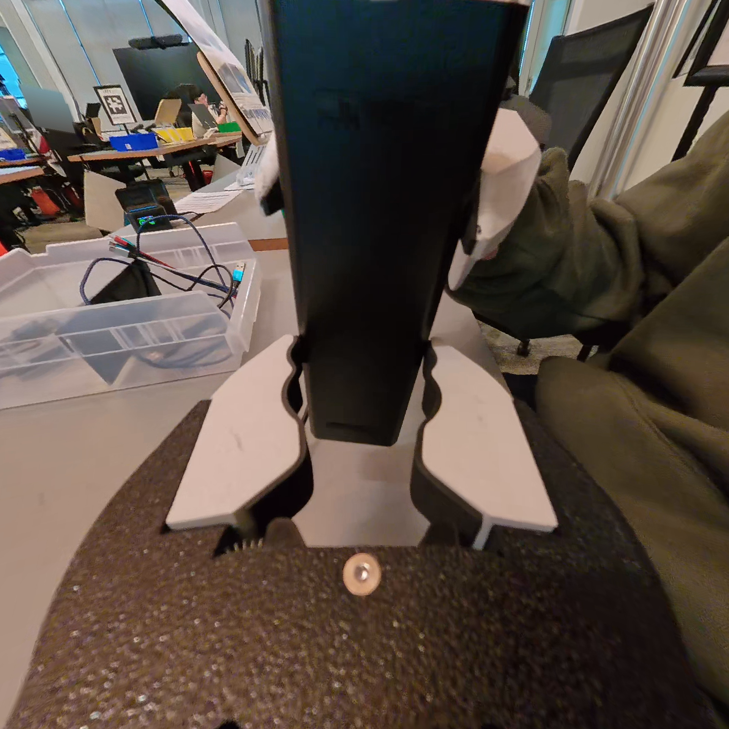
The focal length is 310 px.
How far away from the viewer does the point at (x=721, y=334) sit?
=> Roughly 0.20 meters
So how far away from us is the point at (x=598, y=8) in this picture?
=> Roughly 2.61 meters
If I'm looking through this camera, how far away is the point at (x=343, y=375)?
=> Roughly 0.12 meters
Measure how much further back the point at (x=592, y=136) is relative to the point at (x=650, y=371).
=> Roughly 2.78 meters
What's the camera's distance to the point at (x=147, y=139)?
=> Roughly 2.59 meters
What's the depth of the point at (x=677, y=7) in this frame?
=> Roughly 2.26 meters
